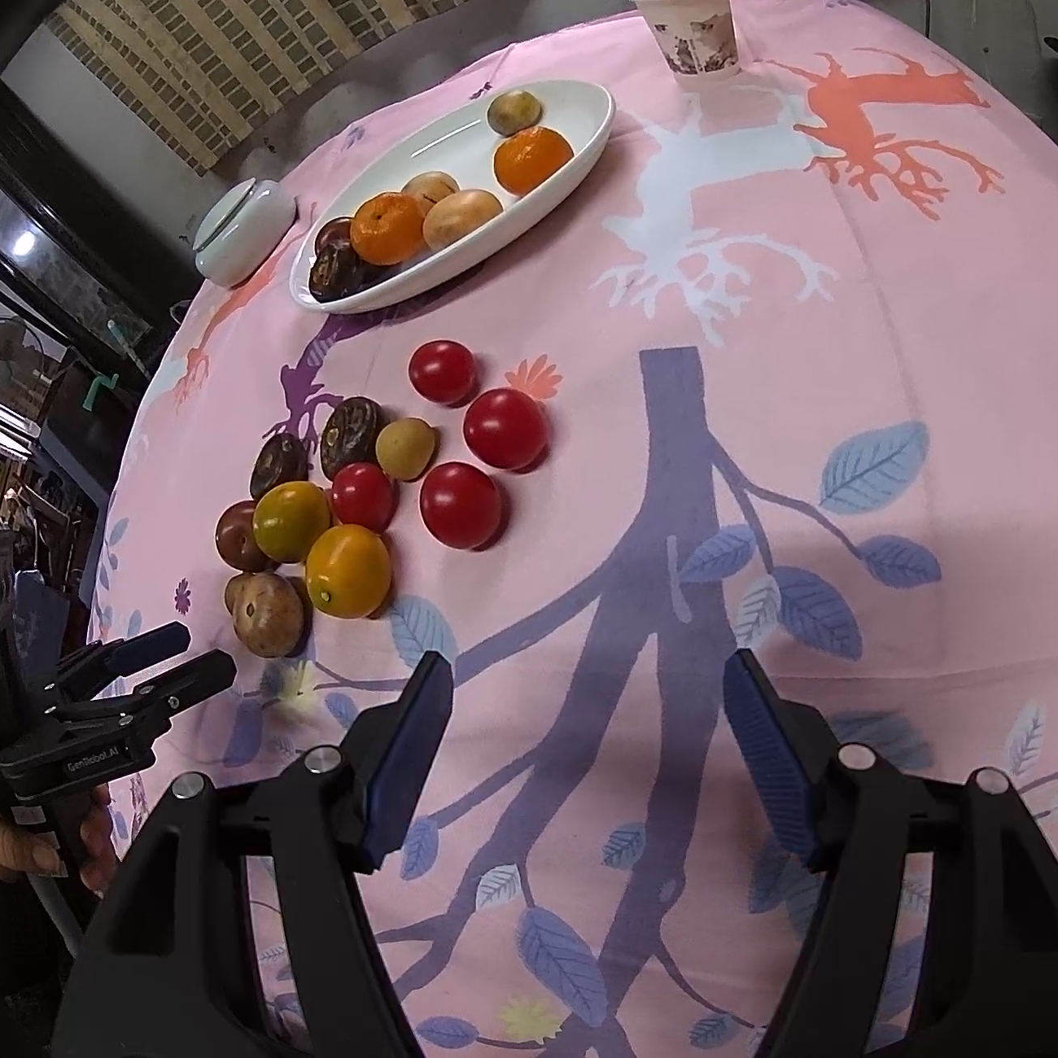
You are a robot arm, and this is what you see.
[request] Looking at this photo, which side of the white ceramic jar holds the cherry tomato at (x=459, y=497), right or left?
[reply] right
[request] Assuming x increases rightward, does the white ceramic jar have a smaller x-coordinate than the image's centre pixel?
[reply] yes
[request] Would it be correct to say the cherry tomato at (x=459, y=497) sits farther from the lens than the white ceramic jar?
[reply] no
[request] A robot reported the cherry tomato at (x=459, y=497) as the less distant object compared with the white ceramic jar. Was that report accurate?
[reply] yes
